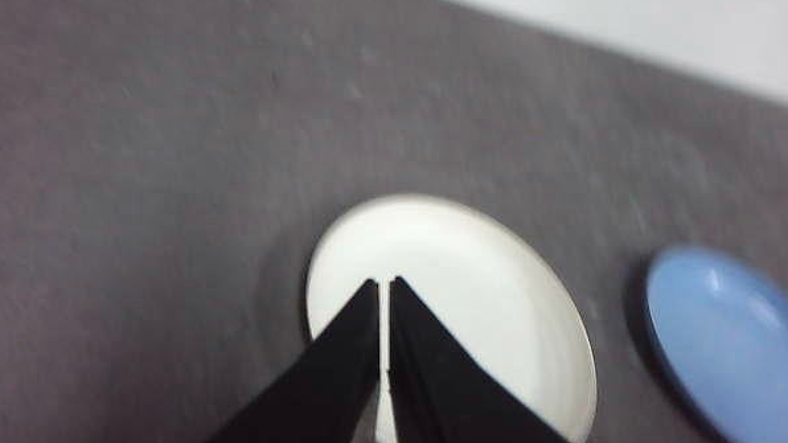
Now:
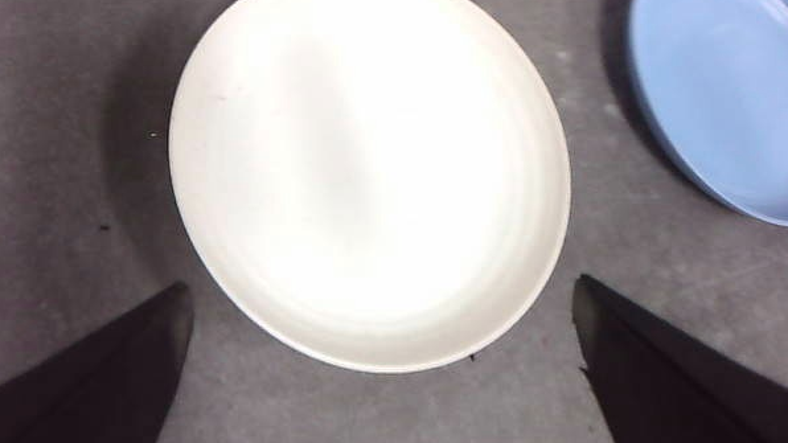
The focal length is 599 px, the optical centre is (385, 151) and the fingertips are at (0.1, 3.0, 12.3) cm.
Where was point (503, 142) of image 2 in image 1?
[543, 353]
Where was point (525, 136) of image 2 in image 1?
[562, 353]
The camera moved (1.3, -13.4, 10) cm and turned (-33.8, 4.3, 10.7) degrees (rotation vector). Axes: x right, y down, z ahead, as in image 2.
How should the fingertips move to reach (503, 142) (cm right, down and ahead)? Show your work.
Same point in image 1: (543, 353)
Lens distortion: small
Without the rotation = (543, 353) rotated by (33.8, -4.3, -10.7) degrees = (494, -38)
Parallax in y = -38 - 142 = -180 px
Pixels from centre = -38 - 151 = -189 px
Depth = (focal length · move down - pixels from centre · move ahead) / parallax = (599 · (-13.4) - (-189) · 10) / (-180) = (-8026.6 - (-1890)) / (-180) = -6136.6 / (-180) = 34.1 cm
Right of the camera = (x - centre x) · depth / focal length = (503 - 385) · 34.1 / 599 = 6.7 cm
Down from the camera = (y - centre y) · depth / focal length = (142 - 151) · 34.1 / 599 = -0.5 cm
Offset = (right, down, depth) - fingertips = (6.7, -0.5, 34.1) - (0.1, 3.0, 12.3) = (6.6, -3.5, 21.8) cm
Between the fingers? no
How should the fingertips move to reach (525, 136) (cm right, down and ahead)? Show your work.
Same point in image 1: (562, 353)
Lens distortion: small
Without the rotation = (562, 353) rotated by (33.8, -4.3, -10.7) degrees = (513, -42)
Parallax in y = -42 - 136 = -178 px
Pixels from centre = -42 - 151 = -193 px
Depth = (focal length · move down - pixels from centre · move ahead) / parallax = (599 · (-13.4) - (-193) · 10) / (-178) = (-8026.6 - (-1930)) / (-178) = -6096.6 / (-178) = 34.3 cm
Right of the camera = (x - centre x) · depth / focal length = (525 - 385) · 34.3 / 599 = 8.0 cm
Down from the camera = (y - centre y) · depth / focal length = (136 - 151) · 34.3 / 599 = -0.9 cm
Offset = (right, down, depth) - fingertips = (8.0, -0.9, 34.3) - (0.1, 3.0, 12.3) = (7.9, -3.9, 22.0) cm
Between the fingers? no
